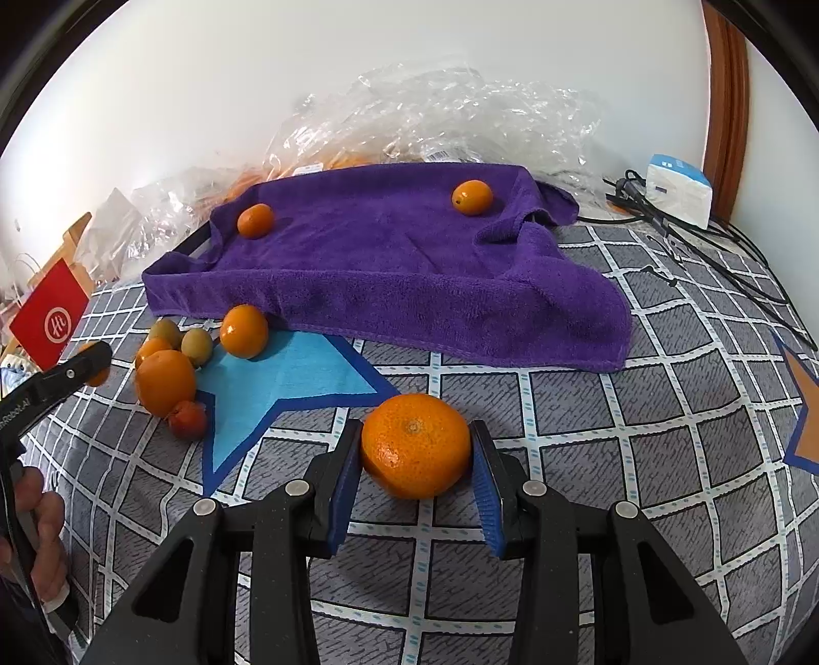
Input: Which of the purple towel located at (388, 255) and the round dimpled mandarin located at (416, 444) is the camera farther from?
(A) the round dimpled mandarin
(B) the purple towel
Output: (B) the purple towel
Input: Estimate how far the round dimpled mandarin located at (416, 444) lies from the purple towel located at (388, 255) in the physical scene.
(A) 0.265 meters
(B) 0.051 meters
(C) 0.088 meters
(D) 0.153 meters
Output: (D) 0.153 meters
Input: With the gripper opened to 0.07 meters, will the round dimpled mandarin located at (416, 444) fit between the fingers?
(A) No
(B) Yes
Output: (B) Yes
